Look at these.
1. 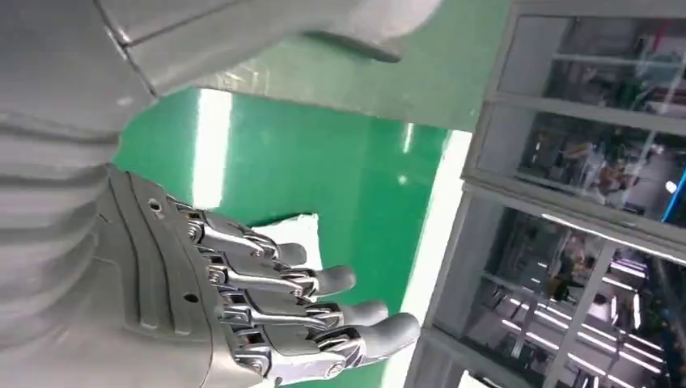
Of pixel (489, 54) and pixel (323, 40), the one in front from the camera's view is pixel (323, 40).
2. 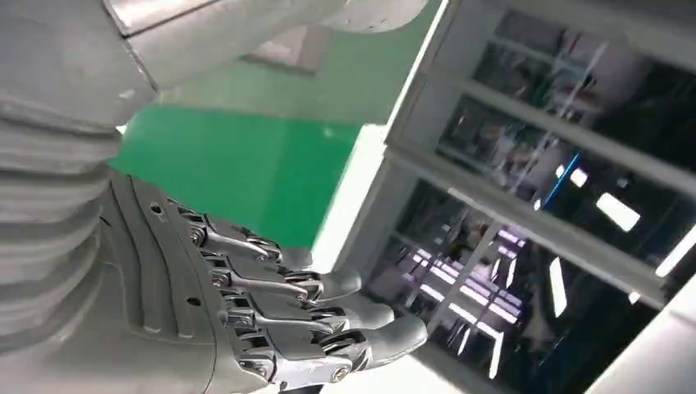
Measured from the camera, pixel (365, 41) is 50.2 centimetres away.
